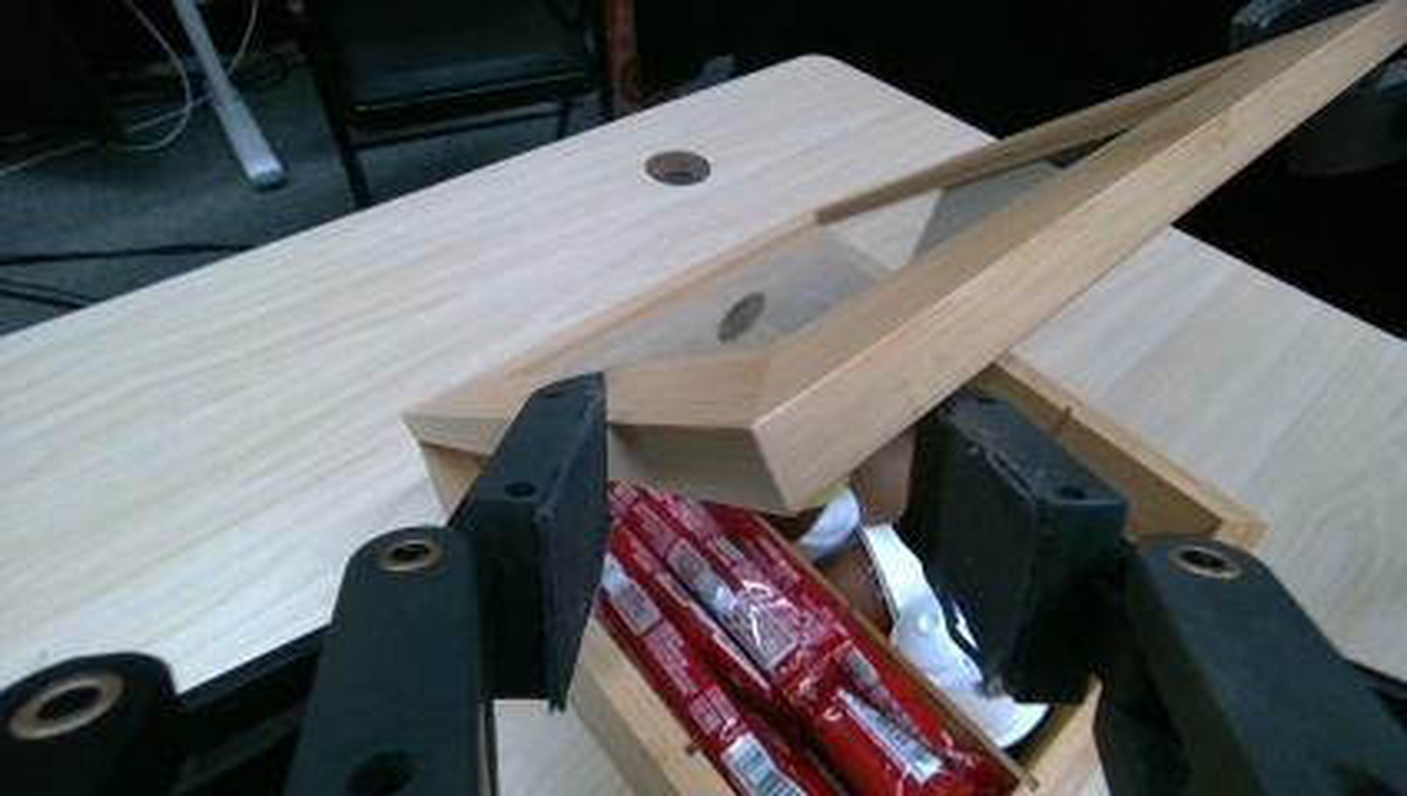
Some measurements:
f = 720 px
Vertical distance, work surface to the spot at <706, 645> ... 0.073 m
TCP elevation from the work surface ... 0.205 m
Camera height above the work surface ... 0.294 m
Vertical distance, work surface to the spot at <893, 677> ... 0.072 m
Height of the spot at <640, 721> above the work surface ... 0.074 m
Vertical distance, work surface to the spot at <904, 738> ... 0.073 m
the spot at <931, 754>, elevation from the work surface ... 0.073 m
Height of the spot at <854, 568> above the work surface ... 0.055 m
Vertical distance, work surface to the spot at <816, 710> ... 0.072 m
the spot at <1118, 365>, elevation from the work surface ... 0.000 m
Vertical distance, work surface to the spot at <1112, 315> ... 0.000 m
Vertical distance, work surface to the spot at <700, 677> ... 0.070 m
